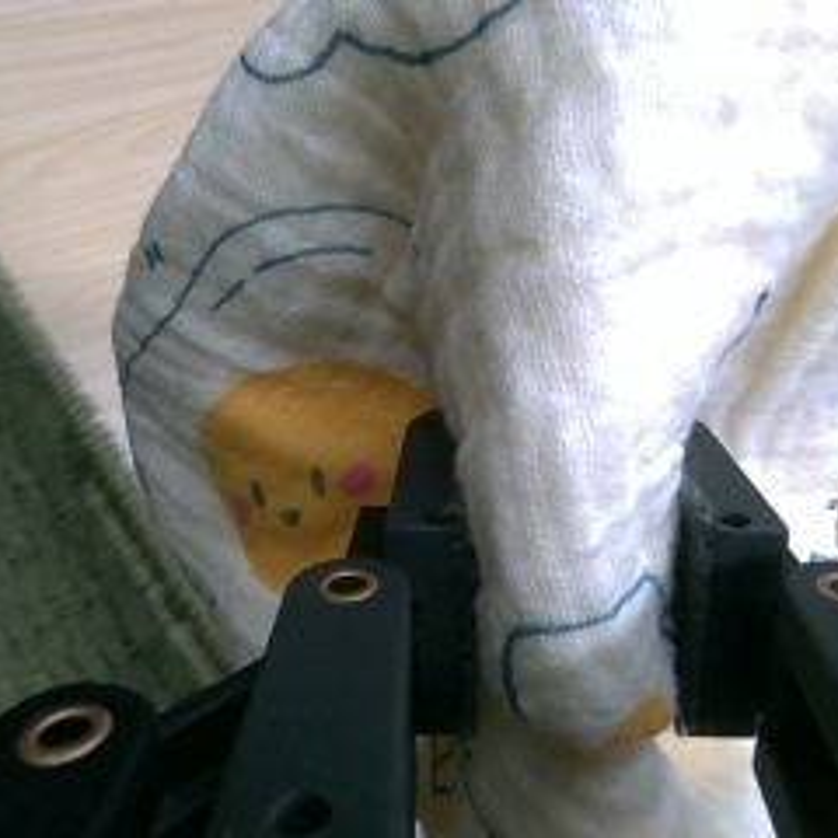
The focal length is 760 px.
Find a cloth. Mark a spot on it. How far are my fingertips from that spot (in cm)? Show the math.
Where the fingertips would meet: pixel (550, 469), depth ≈ 11.4 cm
Cloth: pixel (563, 218), depth ≈ 7.4 cm
Forward = object depth - fingertip depth = 7.4 - 11.4 = -4.0 cm
Right of the fingertips ≈ -0.2 cm
Down from the fingertips ≈ -2.7 cm
Total distance = √(forward² + right² + down²) = √((-4.0)² + (-0.2)² + (-2.7)²) = 4.8 cm
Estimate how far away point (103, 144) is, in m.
0.362
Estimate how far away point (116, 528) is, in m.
0.238
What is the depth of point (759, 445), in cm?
11.9
